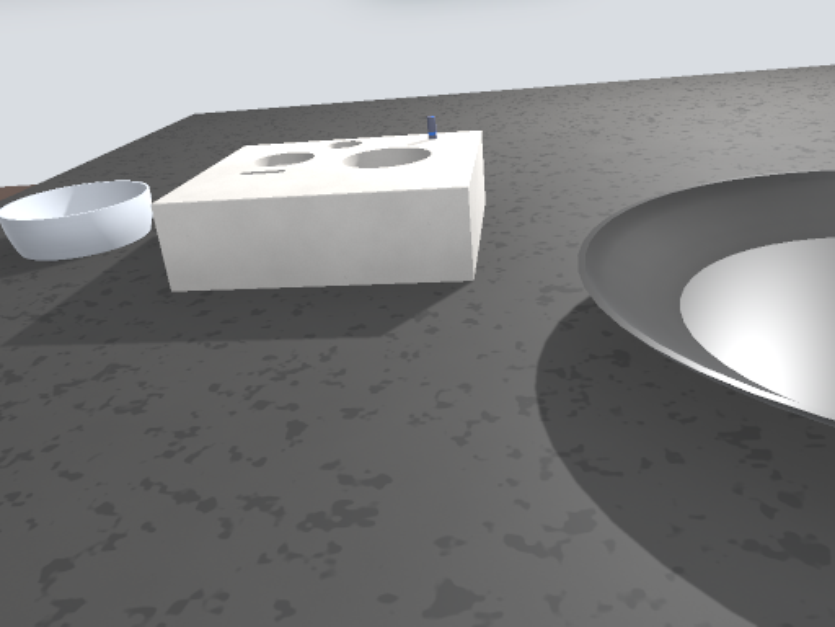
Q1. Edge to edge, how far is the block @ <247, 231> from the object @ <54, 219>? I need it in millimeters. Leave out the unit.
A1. 57

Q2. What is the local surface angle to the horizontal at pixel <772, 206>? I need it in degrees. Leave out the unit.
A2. 30

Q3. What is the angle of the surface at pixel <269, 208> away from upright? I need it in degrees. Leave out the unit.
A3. 0

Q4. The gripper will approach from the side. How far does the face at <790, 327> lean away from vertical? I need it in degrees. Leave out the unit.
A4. 90

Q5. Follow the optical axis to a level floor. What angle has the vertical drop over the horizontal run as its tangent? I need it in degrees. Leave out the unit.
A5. 24

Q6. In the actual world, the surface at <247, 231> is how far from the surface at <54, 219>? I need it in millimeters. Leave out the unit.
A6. 146

